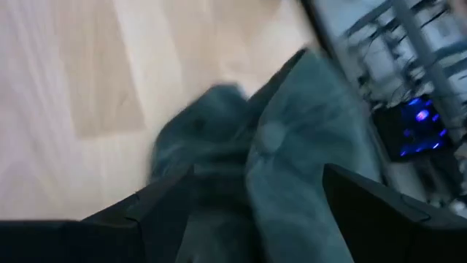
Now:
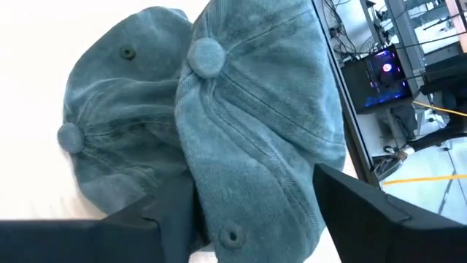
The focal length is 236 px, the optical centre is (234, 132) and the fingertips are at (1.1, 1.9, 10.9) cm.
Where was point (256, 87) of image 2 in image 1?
[305, 158]
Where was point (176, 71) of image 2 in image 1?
[234, 136]
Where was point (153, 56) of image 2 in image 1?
[217, 122]
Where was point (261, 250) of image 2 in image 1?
out of view
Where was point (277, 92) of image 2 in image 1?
[323, 160]
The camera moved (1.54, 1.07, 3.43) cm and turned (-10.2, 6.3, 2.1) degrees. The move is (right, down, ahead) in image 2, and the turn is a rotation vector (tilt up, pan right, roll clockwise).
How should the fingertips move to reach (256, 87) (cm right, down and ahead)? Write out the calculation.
Match in image 1: (305, 158)
Lens distortion: small
Corrected for the turn = (305, 158) rotated by (10.2, -6.3, -2.1) degrees = (277, 114)
Shift in y = 114 − 87 = 27 px
Pixels from centre = 114 − 132 = -18 px
Depth = (focal length × move down − pixels from centre × move ahead) ÷ shift = (236 × 1.07 − (-18) × 3.43) ÷ 27 = (252.52 − (-61.74)) ÷ 27 = 314.26 ÷ 27 = 11.6 cm
Right of the camera = (x − centre x) × depth ÷ focal length = (256 − 234) × 11.6 ÷ 236 = 1.1 cm
Down from the camera = (y − centre y) × depth ÷ focal length = (87 − 132) × 11.6 ÷ 236 = -2.2 cm
Offset = (right, down, depth) − fingertips = (1.1, -2.2, 11.6) − (1.1, 1.9, 10.9) = (0.0, -4.1, 0.7) cm
If I closed now, would that point be between the fingertips? no
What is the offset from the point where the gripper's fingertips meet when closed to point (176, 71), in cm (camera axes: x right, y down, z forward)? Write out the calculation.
Match in image 1: (234, 136)
Lens distortion: small
Corrected for the turn = (234, 136) rotated by (10.2, -6.3, -2.1) degrees = (207, 94)
Shift in x = 207 − 176 = 31 px
Pixels from centre = 207 − 234 = -27 px
Depth = (focal length × move right − pixels from centre × move ahead) ÷ shift = (236 × 1.54 − (-27) × 3.43) ÷ 31 = (363.44 − (-92.61)) ÷ 31 = 456.05 ÷ 31 = 14.7 cm
Right of the camera = (x − centre x) × depth ÷ focal length = (176 − 234) × 14.7 ÷ 236 = -3.6 cm
Down from the camera = (y − centre y) × depth ÷ focal length = (71 − 132) × 14.7 ÷ 236 = -3.8 cm
Offset = (right, down, depth) − fingertips = (-3.6, -3.8, 14.7) − (1.1, 1.9, 10.9) = (-4.7, -5.7, 3.8) cm
If I closed now, would that point be between the fingertips? no
